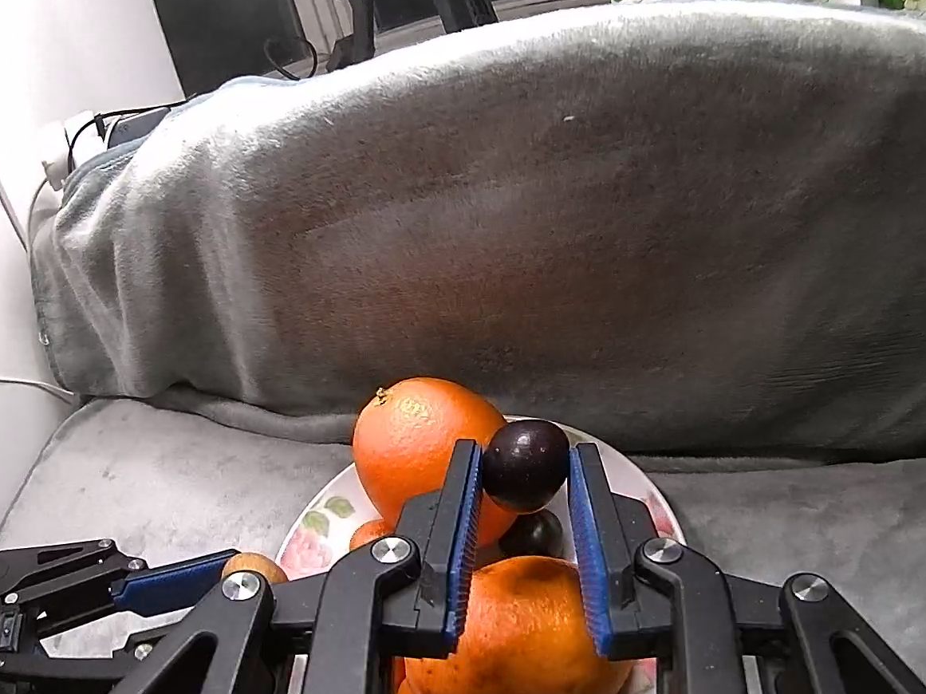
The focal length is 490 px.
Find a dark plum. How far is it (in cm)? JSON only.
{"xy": [526, 465], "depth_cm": 11.4}
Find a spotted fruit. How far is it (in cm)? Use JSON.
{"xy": [517, 659], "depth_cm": 10.5}
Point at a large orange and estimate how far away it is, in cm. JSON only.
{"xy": [413, 451], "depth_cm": 16.4}
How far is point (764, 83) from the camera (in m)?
0.116
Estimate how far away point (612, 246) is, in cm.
16.5
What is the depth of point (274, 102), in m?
0.180
